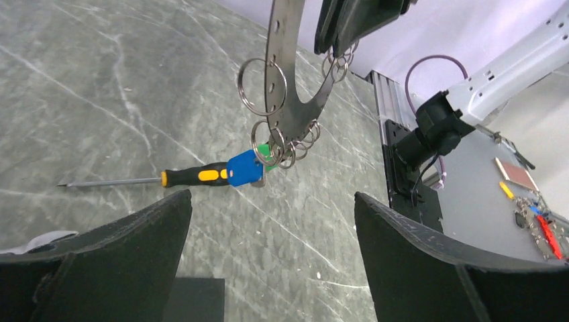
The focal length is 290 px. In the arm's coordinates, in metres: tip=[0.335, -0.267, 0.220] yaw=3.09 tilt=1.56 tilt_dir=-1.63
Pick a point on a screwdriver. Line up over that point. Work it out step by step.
Screwdriver: at (194, 176)
Where the gripper would land: (204, 286)
Gap right in the image ≈ -0.032 m
Gap up in the image ≈ 0.122 m
Image right, in the arm's axes = (cos(yaw), sin(yaw)) = (cos(3.09), sin(3.09)) = (-0.999, 0.052)
Image up, in the arm's axes = (-sin(yaw), cos(yaw)) = (-0.052, -0.999)
Move = gap right × image right + gap up × image up = -0.032 × (-0.999, 0.052) + 0.122 × (-0.052, -0.999) = (0.026, -0.124) m
Target = tip + move = (0.335, -0.267) + (0.026, -0.124) = (0.361, -0.391) m
Length of the move = √(0.026² + (-0.124)²) = 0.127 m
Lined up already (within 0.02 m)? 0.127 ≥ 0.02, so no
